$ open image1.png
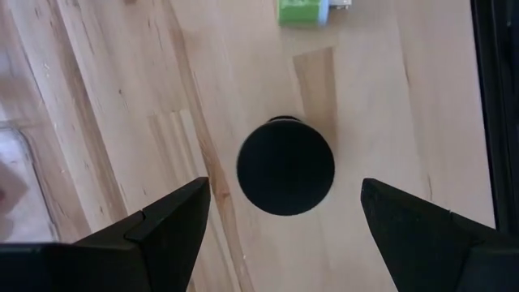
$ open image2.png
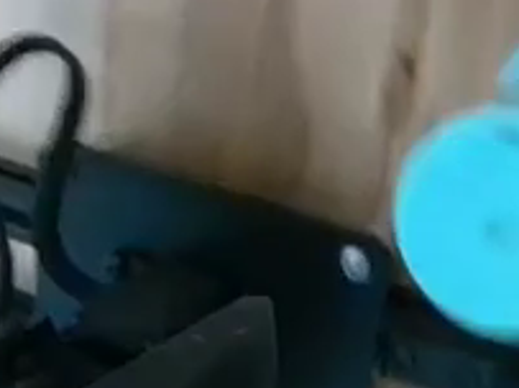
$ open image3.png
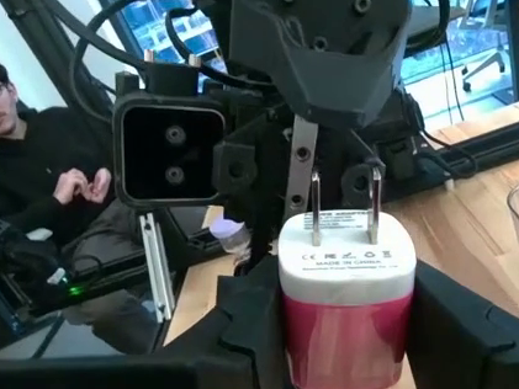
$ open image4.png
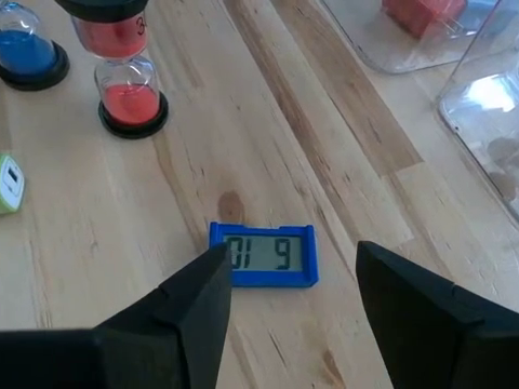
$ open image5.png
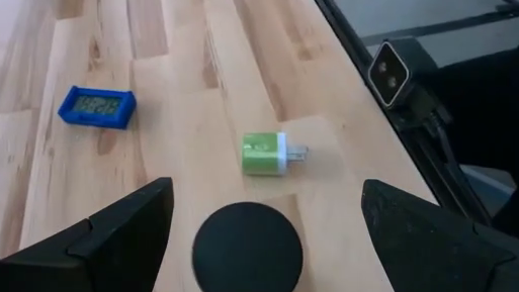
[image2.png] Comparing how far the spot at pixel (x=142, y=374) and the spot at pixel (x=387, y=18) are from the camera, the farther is the spot at pixel (x=387, y=18).
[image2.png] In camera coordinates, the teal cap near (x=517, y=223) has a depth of 14.3 cm.
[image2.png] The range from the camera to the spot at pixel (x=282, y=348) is 26.9 cm.
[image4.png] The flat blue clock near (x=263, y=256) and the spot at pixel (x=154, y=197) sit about 7.9 cm from each other.
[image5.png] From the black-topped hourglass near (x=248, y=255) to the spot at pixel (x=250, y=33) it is 29.1 cm.
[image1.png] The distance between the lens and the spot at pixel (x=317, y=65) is 20.8 cm.
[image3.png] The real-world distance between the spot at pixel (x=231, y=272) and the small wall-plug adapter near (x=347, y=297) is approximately 51.1 cm.
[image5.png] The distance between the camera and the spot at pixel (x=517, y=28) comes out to 169.7 cm.
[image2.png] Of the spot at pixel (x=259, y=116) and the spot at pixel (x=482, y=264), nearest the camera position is the spot at pixel (x=482, y=264).
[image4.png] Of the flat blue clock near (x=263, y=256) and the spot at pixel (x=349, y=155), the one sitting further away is the spot at pixel (x=349, y=155).
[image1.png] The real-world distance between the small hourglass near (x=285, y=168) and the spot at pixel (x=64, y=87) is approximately 22.7 cm.
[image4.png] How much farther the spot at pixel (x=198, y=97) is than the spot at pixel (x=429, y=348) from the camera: 19.5 cm.
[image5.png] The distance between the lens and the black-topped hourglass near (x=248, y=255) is 13.5 cm.
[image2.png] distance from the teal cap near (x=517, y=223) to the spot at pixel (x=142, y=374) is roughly 8.3 cm
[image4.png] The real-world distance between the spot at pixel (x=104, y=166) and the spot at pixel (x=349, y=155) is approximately 17.0 cm.
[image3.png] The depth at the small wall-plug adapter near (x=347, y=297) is 8.2 cm.
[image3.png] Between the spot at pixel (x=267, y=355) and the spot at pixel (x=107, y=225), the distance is 148.3 cm.
